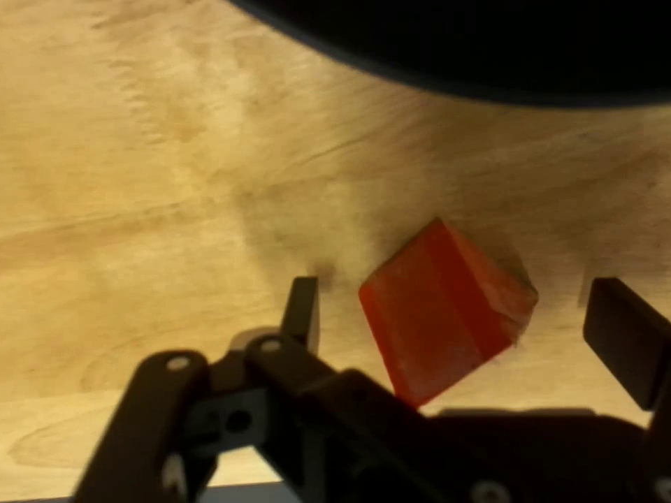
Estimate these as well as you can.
Prompt: Give me the width of the red block seen at 446,306, please. A rough figure will do. Tell me briefly.
Response: To fit around the red block seen at 446,306, the fingers should spread 4cm.

Prompt: The red block seen at 446,306 is how far from the camera? A rough figure will do. Tell me briefly.
Response: The z-distance from the camera to the red block seen at 446,306 is 14cm.

